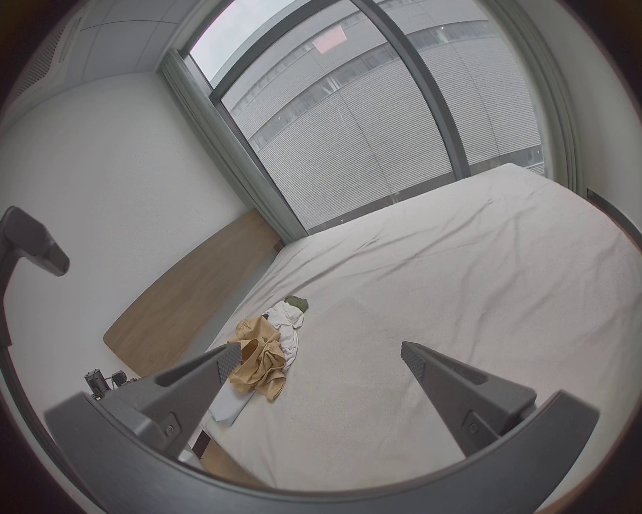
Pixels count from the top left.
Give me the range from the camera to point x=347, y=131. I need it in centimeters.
It's 109 cm away.
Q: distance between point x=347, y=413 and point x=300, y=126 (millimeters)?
Close to 1635 mm.
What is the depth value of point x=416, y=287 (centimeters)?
49 cm or so.
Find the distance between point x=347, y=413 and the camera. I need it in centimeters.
Its depth is about 31 cm.
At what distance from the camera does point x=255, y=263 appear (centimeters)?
That's 136 cm.
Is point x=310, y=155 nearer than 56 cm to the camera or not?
No
